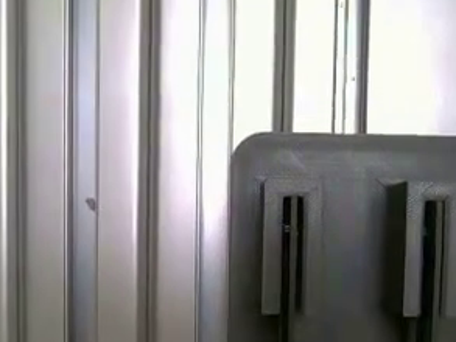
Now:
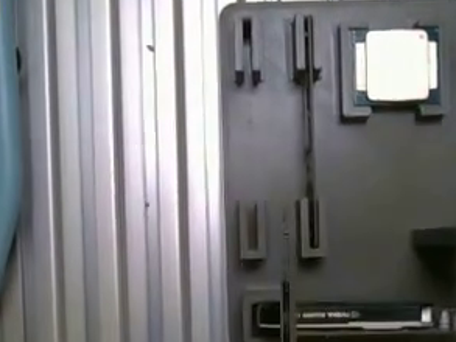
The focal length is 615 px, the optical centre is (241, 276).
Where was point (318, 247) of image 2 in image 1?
out of view
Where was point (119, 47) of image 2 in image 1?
[24, 202]
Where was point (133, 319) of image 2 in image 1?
out of view
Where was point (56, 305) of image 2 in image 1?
out of view
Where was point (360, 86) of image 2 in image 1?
out of view
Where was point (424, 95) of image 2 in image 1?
out of view
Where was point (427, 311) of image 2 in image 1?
out of view
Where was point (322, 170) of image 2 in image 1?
out of view
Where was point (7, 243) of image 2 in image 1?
out of view
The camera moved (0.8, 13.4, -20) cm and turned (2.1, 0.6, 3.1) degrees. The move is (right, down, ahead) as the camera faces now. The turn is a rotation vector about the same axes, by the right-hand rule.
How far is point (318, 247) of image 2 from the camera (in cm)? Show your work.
In image 1: out of view, so can't triangulate
Depth ≈ 36.1 cm
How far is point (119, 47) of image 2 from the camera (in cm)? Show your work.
In image 1: (24, 202)
Lens distortion: small
Corrected for the turn = (24, 202) rotated by (-2.1, -0.6, -3.1) degrees = (14, 237)
Disparity in y = 237 - 47 = 190 px
Pixels from centre = 237 - 276 = -39 px
Depth = (focal length × move down - pixels from centre × move ahead) / disparity = (615 × 13.4 - (-39) × (-20)) / 190 = (8241 - 780) / 190 = 7461 / 190 = 39.3 cm
